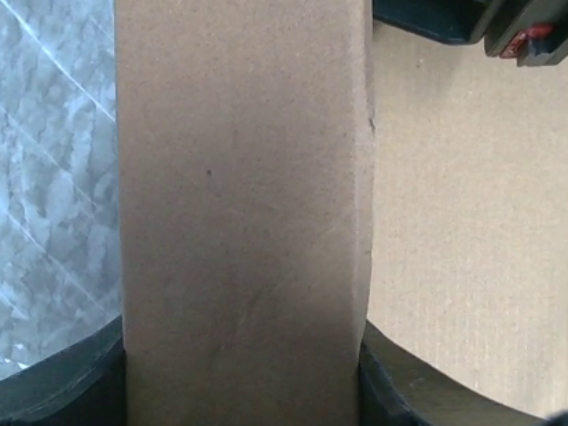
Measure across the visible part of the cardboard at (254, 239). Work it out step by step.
Physical size ≈ 4.4 cm
Opposite edges: (123, 241), (369, 238)
Size in pixels = √((369 - 123)² + (241 - 238)²) = 246 px
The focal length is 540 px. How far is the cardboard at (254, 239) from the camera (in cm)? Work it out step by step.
Depth = focal length · physical size / size in pixels = 540 · 4.4 / 246 = 9.7 cm
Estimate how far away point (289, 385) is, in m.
0.10
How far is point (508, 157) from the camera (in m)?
0.19
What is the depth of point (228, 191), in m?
0.09
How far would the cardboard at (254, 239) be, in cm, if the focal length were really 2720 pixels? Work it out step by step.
Depth = focal length · physical size / size in pixels = 2720 · 4.4 / 246 = 48.7 cm
